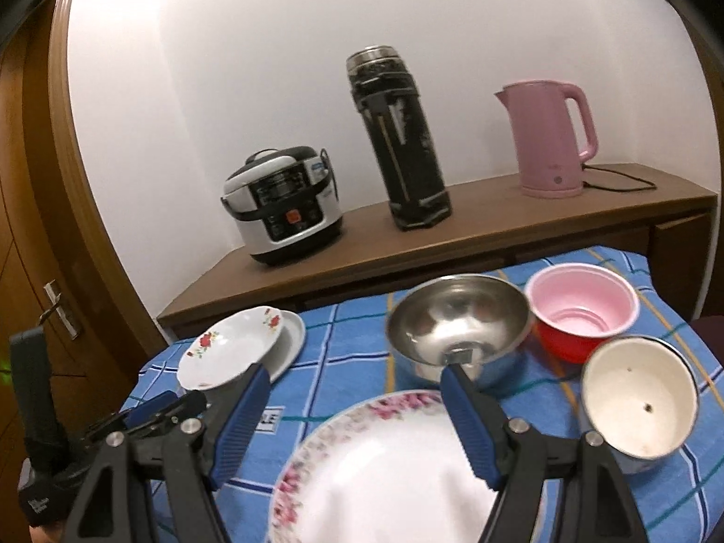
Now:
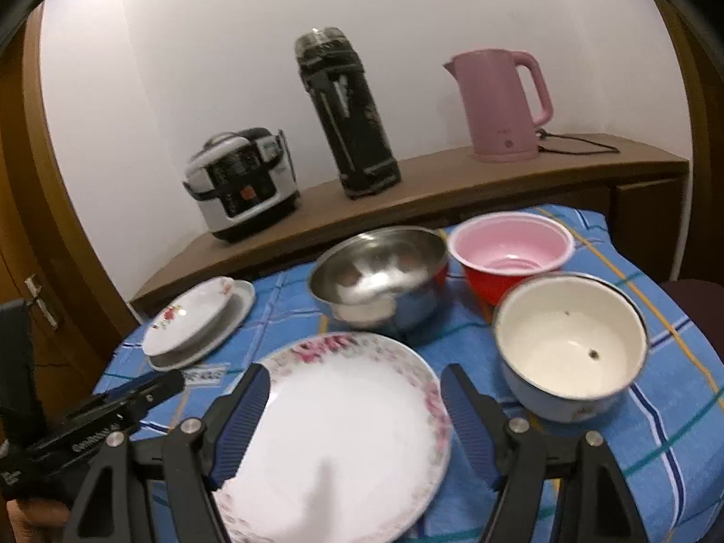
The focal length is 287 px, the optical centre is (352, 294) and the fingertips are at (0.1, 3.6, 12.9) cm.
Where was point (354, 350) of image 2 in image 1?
[437, 408]
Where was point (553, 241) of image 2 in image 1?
[618, 296]
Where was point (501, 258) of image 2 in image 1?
[565, 309]
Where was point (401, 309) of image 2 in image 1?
[486, 371]
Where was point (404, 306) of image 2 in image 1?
[489, 368]
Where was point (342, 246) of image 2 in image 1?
[414, 290]
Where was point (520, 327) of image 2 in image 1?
[595, 385]
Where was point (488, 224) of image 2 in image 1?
[556, 275]
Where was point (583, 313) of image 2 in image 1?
[643, 370]
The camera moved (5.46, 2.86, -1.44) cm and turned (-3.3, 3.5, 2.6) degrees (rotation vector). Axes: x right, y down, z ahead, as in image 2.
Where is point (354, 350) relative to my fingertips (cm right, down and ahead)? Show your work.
Match in image 1: (437, 408)
Lens distortion: too large to triangulate
Estimated depth ≈ 22.1 cm
Right of the camera = (x − centre x) × depth ÷ focal length = (354 − 352) × 22.1 ÷ 287 = 0.2 cm
Down from the camera = (y − centre y) × depth ÷ focal length = (350 − 294) × 22.1 ÷ 287 = 4.3 cm
From the fingertips = (right, down, depth) − fingertips = (0.2, 4.3, 22.1) − (0.1, 3.6, 12.9) = (0.1, 0.7, 9.2) cm
Between the fingers? no
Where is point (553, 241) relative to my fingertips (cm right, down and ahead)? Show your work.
Match in image 1: (618, 296)
Lens distortion: too large to triangulate
Estimated depth ≈ 21.6 cm
Right of the camera ≈ 18.8 cm
Down from the camera ≈ -5.0 cm
From the fingertips = (right, down, depth) − fingertips = (18.8, -5.0, 21.6) − (0.1, 3.6, 12.9) = (18.7, -8.6, 8.7) cm
Between the fingers? no
